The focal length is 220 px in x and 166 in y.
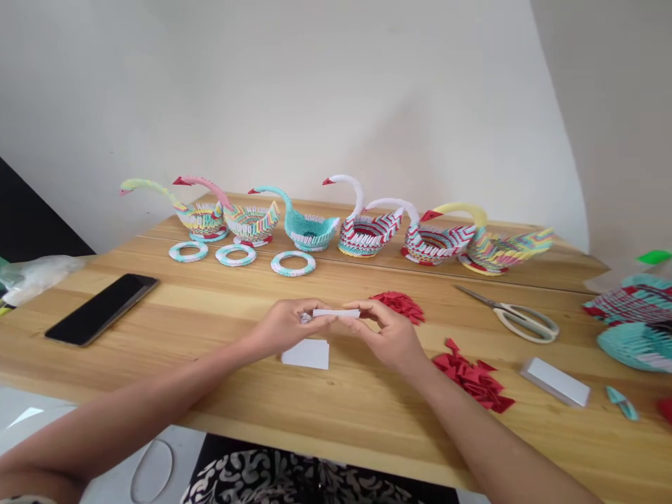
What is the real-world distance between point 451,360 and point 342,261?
306 millimetres

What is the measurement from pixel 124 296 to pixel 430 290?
688mm

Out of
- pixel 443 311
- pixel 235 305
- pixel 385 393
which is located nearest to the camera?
pixel 385 393

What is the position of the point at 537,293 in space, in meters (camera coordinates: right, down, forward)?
(0.409, 0.114, 0.541)

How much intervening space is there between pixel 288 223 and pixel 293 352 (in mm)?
342

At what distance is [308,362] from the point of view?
29.6cm

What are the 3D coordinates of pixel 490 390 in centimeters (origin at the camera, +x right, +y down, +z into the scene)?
(20.3, 24.8, 34.1)

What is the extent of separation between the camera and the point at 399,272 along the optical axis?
0.54 m

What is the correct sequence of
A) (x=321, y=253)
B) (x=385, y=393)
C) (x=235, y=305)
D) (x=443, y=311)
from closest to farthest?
1. (x=385, y=393)
2. (x=235, y=305)
3. (x=443, y=311)
4. (x=321, y=253)

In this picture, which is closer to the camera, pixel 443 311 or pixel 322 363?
pixel 322 363

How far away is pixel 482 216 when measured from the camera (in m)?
0.51

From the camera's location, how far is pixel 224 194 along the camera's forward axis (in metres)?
0.46

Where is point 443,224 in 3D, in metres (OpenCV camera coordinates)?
(0.277, -0.098, 0.647)

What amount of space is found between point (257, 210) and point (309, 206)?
0.21 m

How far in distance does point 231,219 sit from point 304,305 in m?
0.35

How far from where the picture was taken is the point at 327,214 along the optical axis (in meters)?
0.77

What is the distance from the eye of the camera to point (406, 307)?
1.407 ft

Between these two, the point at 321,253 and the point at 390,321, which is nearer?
the point at 390,321

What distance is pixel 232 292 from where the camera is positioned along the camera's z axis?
390 millimetres

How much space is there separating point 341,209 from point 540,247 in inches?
19.36

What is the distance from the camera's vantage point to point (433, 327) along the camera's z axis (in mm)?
418

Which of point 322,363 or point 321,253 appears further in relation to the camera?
point 321,253

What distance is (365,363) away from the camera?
340 mm
